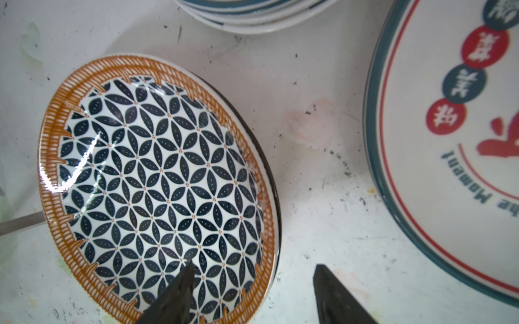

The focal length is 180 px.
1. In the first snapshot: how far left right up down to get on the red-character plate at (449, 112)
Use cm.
Right: 10.8 cm, then up: 7.0 cm
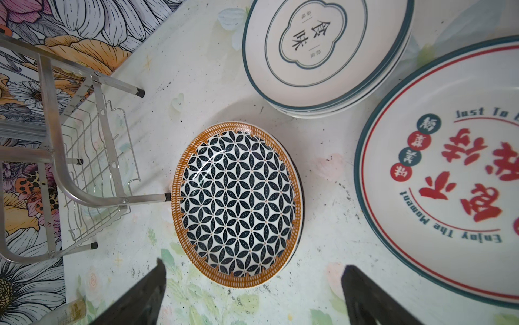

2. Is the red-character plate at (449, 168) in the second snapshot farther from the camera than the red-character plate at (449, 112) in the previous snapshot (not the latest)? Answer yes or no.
Yes
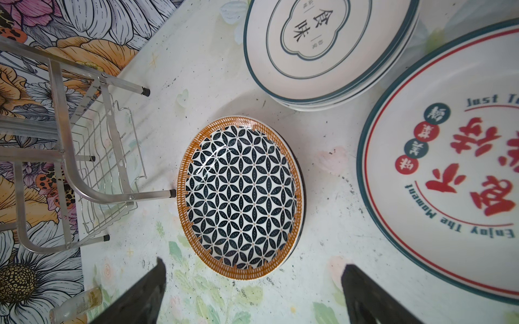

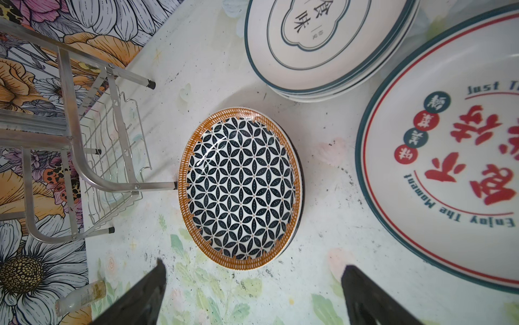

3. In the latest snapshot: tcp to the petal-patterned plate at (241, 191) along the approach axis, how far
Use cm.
17.4 cm
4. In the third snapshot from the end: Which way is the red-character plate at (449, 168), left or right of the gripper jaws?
Right
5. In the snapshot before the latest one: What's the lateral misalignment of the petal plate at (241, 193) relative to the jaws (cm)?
Left: 1.7 cm
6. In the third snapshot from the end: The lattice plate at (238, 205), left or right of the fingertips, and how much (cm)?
Left: 2.1 cm
